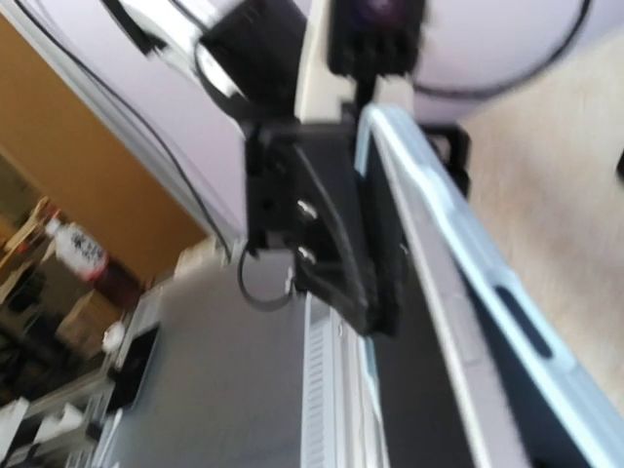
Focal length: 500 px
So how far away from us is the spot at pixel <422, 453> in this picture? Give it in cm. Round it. about 10 centimetres
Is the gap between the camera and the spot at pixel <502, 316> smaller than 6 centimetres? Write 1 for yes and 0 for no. 0
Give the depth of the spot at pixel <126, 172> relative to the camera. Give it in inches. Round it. about 59 inches
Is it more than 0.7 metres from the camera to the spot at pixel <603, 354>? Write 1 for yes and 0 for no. 0
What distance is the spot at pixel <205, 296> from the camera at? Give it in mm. about 802 millimetres
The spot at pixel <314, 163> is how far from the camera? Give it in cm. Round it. about 18 centimetres
